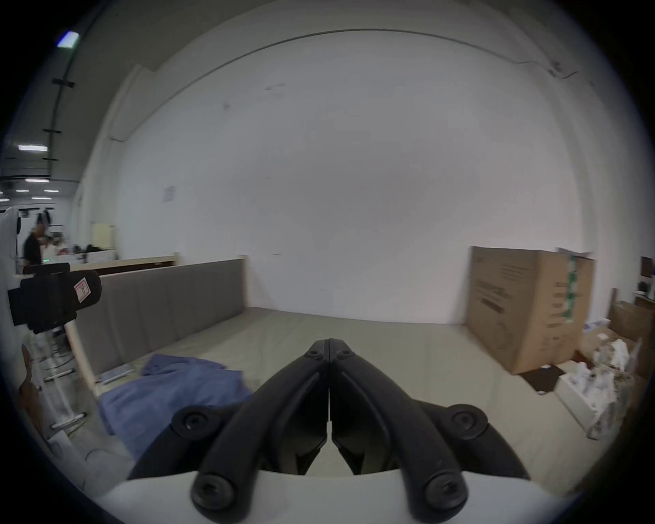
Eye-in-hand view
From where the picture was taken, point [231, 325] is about 97.6cm away.
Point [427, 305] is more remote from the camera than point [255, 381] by 53.2cm.
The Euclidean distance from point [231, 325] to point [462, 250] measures 143.0cm.
